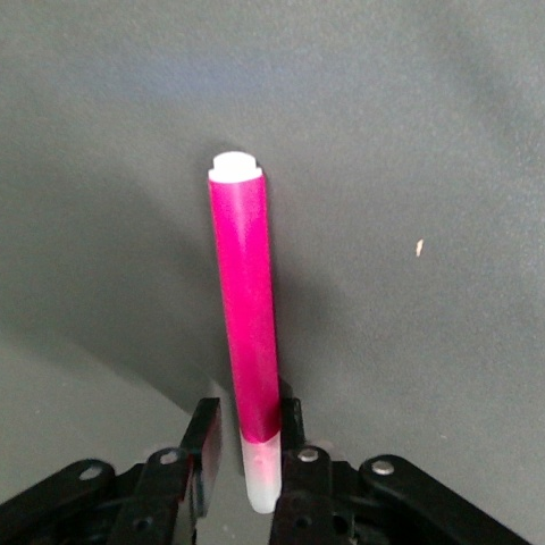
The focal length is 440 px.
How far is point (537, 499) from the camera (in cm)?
16.1
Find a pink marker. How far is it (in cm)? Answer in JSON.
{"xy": [237, 195], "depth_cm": 11.2}
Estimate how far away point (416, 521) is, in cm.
9.4
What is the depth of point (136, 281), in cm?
14.6
